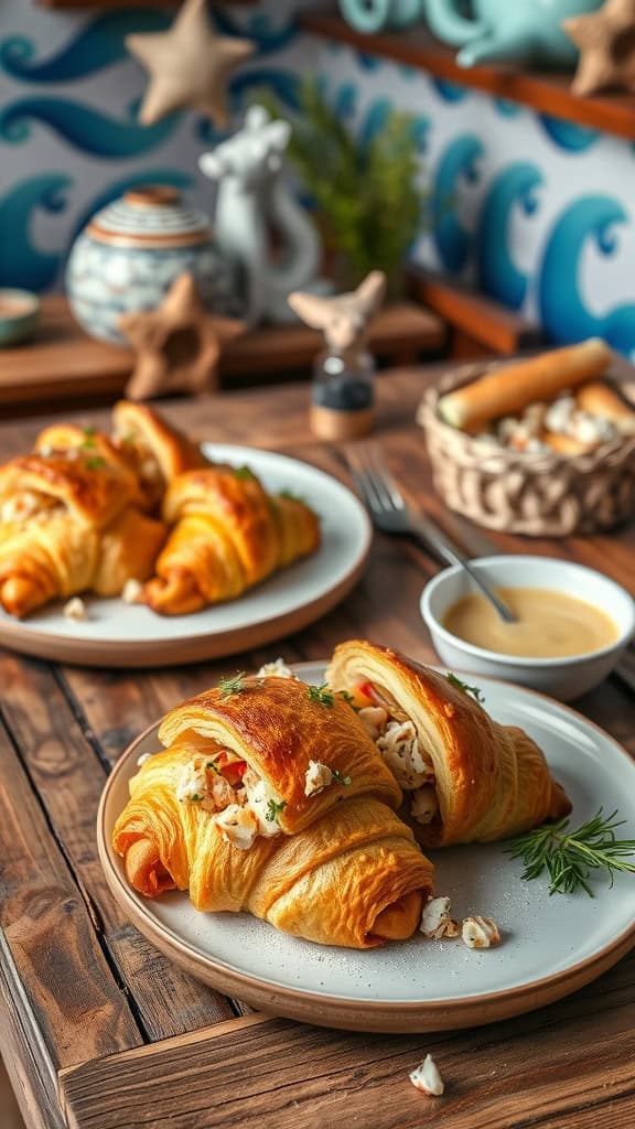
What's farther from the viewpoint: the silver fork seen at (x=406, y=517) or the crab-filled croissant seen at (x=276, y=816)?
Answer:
the silver fork
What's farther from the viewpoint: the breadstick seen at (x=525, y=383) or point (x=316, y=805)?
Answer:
the breadstick seen at (x=525, y=383)
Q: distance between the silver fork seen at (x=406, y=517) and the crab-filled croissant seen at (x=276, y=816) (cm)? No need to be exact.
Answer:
38 centimeters
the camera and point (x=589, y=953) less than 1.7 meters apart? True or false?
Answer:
true
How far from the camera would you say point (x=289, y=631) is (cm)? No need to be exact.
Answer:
107 centimeters
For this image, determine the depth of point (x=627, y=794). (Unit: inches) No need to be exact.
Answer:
36 inches
